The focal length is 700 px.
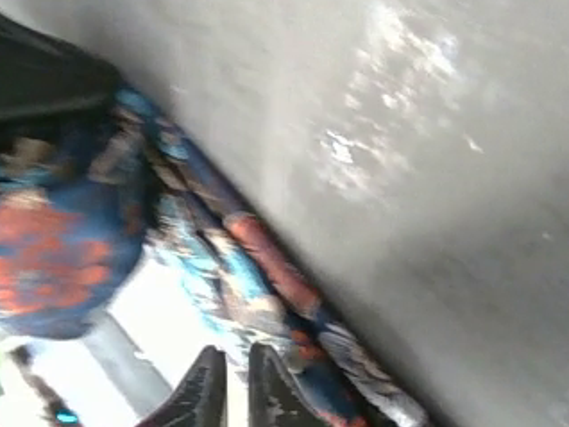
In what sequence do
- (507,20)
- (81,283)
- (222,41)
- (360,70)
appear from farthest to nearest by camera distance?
(81,283) → (222,41) → (360,70) → (507,20)

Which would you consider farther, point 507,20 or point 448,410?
point 448,410

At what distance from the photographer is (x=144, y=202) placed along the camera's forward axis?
0.171 metres

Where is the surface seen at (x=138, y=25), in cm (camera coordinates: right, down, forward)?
(-3.0, -3.8, 14.6)

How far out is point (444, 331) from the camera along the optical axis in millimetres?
118

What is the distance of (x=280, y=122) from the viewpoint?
0.124 m

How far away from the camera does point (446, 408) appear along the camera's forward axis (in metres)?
0.132

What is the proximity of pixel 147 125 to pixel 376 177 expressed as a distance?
7.1 cm

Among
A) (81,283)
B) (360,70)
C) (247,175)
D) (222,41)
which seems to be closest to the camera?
(360,70)

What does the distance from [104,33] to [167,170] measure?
0.034 metres

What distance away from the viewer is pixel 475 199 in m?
0.096

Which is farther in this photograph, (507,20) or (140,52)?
(140,52)

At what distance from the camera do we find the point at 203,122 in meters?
0.147

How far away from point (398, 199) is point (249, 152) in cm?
3.9

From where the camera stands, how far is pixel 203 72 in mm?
135

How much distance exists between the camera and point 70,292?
165 millimetres

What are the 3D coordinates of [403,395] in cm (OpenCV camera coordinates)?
(2.4, 3.6, 13.8)

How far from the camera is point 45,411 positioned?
928mm

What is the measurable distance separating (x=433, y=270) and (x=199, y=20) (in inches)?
2.36

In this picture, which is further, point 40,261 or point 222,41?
point 40,261

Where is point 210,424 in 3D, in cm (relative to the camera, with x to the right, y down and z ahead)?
(-1.1, 3.0, 9.8)

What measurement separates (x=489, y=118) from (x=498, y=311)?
0.033 m
